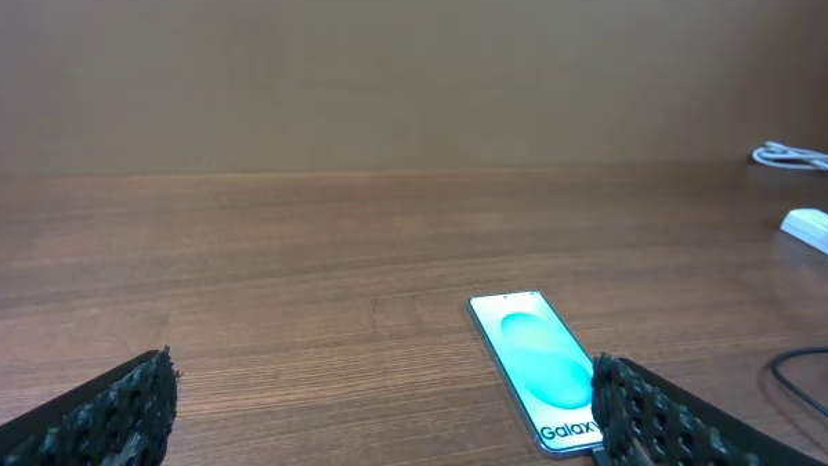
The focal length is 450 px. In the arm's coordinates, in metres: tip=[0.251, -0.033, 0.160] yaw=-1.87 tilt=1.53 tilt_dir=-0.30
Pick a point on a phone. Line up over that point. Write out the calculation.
Phone: pixel (545, 361)
Going straight down, the gripper lands: below the picture
Error right in the picture ≈ 0.121 m
Error up in the picture ≈ 0.170 m
Picture right, in the arm's axes = (cos(yaw), sin(yaw)) = (cos(-1.87), sin(-1.87)) = (-0.295, -0.956)
Picture up, in the arm's axes = (-sin(yaw), cos(yaw)) = (0.956, -0.295)
Move = error right × picture right + error up × picture up = 0.121 × (-0.295, -0.956) + 0.170 × (0.956, -0.295) = (0.127, -0.166) m
Target = tip + move = (0.251, -0.033) + (0.127, -0.166) = (0.378, -0.199) m
Distance to move = √(0.127² + (-0.166)²) = 0.209 m
Lined up before the move (within 0.02 m)? 0.209 ≥ 0.02, so no
